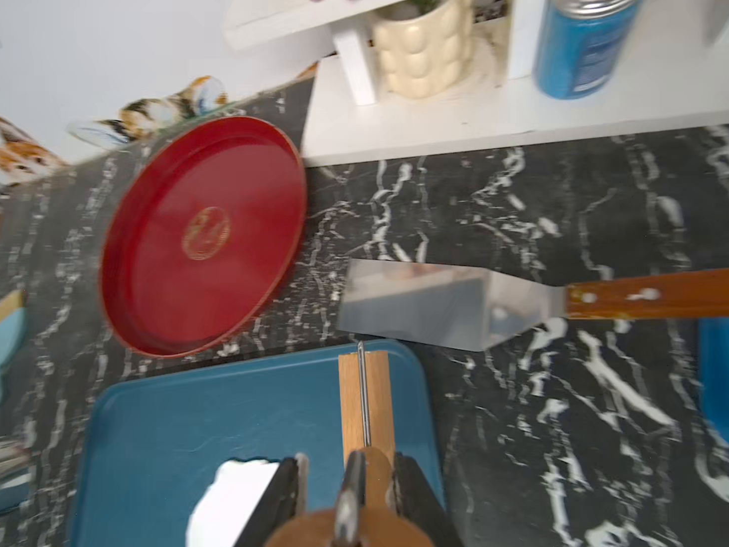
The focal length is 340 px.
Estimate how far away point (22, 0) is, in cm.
41.6
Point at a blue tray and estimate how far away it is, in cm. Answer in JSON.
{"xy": [172, 425], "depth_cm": 35.2}
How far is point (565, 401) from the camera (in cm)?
25.4
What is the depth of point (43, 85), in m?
0.509
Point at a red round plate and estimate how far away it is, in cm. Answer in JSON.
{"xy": [202, 242], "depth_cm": 42.7}
